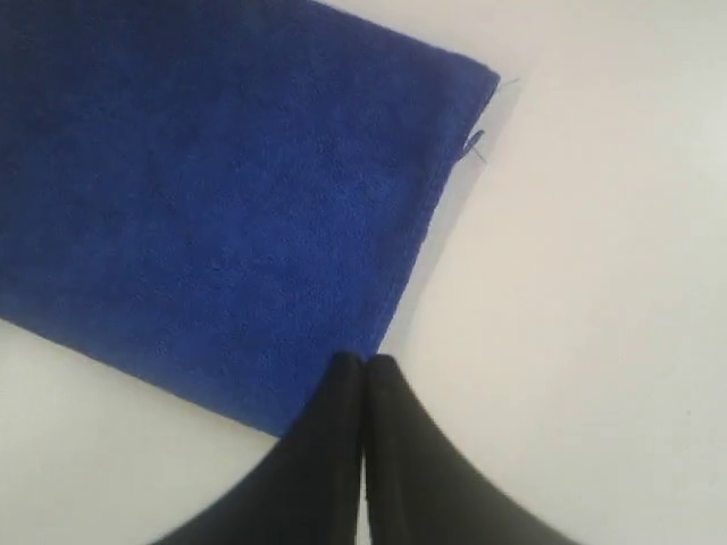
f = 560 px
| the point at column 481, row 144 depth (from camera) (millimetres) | 251 |
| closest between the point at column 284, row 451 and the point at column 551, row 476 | point at column 284, row 451 |
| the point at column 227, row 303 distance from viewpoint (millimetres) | 248 |
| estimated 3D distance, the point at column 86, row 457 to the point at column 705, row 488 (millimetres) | 268 |
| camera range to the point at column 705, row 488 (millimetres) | 235 |
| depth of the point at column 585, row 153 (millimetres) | 247 |
